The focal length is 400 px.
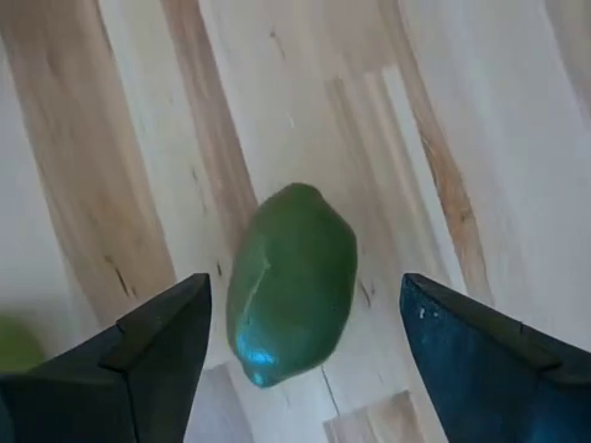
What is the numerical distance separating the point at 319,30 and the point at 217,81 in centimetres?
5.7

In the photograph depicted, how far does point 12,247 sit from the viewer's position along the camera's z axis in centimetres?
16.2

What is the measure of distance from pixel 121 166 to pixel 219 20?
8.3cm

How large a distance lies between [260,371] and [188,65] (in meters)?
0.137

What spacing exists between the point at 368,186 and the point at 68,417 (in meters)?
0.168

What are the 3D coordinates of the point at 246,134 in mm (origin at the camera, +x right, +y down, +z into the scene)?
(-23, -40, 185)

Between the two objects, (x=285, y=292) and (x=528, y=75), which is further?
(x=528, y=75)

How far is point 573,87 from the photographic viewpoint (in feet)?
0.725

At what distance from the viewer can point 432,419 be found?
19.2cm

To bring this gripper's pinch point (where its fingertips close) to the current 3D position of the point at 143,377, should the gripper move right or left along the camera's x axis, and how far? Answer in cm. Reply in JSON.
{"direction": "left", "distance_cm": 2.8}

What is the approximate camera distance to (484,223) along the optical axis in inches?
8.08

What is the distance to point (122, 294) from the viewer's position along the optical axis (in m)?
0.169

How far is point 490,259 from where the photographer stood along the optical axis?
0.204 meters

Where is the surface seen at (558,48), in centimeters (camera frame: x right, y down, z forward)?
(14.1, -9.3, 22.1)

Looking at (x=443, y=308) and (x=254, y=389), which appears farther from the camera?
(x=254, y=389)

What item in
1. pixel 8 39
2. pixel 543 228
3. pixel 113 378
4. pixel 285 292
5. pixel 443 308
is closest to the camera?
pixel 113 378

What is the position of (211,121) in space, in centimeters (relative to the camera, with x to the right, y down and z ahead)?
(-3.9, -4.6, 18.2)

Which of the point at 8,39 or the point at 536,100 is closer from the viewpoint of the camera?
the point at 8,39

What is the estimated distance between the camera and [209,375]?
0.174m

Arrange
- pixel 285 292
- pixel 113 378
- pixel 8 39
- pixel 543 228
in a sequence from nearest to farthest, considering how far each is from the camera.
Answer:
pixel 113 378, pixel 285 292, pixel 8 39, pixel 543 228

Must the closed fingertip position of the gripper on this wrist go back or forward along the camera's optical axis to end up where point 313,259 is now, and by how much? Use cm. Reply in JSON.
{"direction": "forward", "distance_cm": 2.9}

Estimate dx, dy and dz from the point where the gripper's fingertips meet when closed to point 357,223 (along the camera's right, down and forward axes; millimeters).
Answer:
(25, -19, 82)

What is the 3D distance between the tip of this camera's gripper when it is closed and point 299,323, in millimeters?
29

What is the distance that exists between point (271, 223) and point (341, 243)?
2.6 cm

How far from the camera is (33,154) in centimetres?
16.6

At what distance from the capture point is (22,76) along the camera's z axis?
6.60 inches

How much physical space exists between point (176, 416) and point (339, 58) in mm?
174
